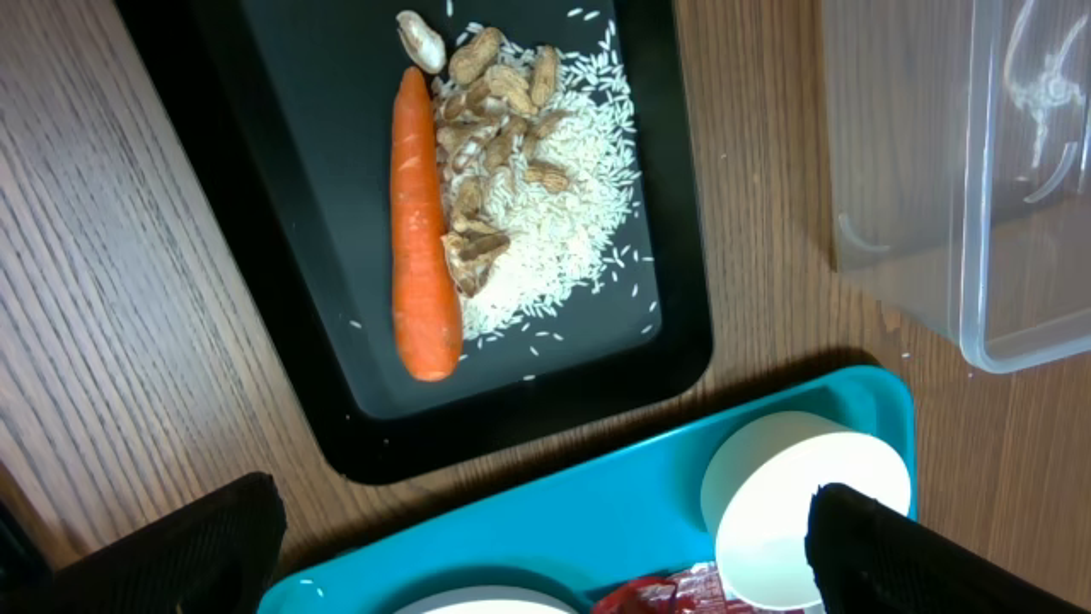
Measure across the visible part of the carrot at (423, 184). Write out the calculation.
True span ≈ 13.3 cm
Edges: (420, 72), (429, 380)
Span in pixels = √((429 - 420)² + (380 - 72)²) = 308 px
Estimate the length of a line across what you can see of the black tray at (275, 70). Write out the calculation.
True span ≈ 19.3 cm
Edges: (231, 244), (693, 185)
Span in pixels = √((693 - 231)² + (244 - 185)²) = 466 px
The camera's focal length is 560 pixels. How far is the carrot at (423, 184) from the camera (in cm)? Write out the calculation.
Depth = focal length · true span / span in pixels = 560 · 13.3 / 308 = 24.2 cm
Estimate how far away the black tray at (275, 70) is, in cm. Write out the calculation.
Depth = focal length · true span / span in pixels = 560 · 19.3 / 466 = 23.2 cm
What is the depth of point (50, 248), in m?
0.233
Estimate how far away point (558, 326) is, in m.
0.289
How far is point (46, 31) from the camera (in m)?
0.208
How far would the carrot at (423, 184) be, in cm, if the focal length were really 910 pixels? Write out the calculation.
Depth = focal length · true span / span in pixels = 910 · 13.3 / 308 = 39.3 cm
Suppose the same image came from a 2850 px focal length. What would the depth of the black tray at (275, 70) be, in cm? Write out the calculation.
Depth = focal length · true span / span in pixels = 2850 · 19.3 / 466 = 118.0 cm
